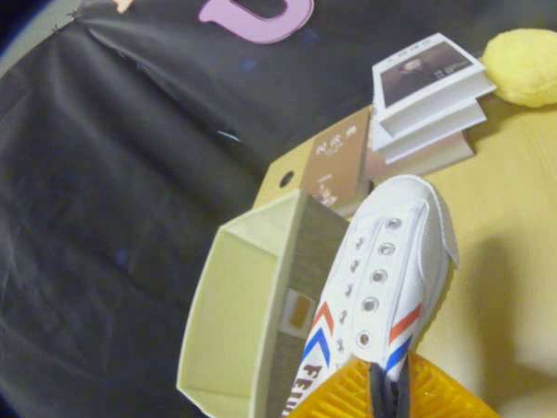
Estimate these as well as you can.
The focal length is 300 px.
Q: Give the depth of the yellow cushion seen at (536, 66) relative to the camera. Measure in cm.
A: 23.9 cm
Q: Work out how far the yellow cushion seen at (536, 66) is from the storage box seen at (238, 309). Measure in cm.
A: 55.9 cm
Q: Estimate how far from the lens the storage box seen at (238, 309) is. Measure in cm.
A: 41.7 cm
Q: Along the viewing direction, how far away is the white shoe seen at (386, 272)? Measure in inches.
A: 5.2 in
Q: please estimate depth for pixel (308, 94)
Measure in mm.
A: 885 mm
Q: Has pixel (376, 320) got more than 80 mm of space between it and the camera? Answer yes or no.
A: yes
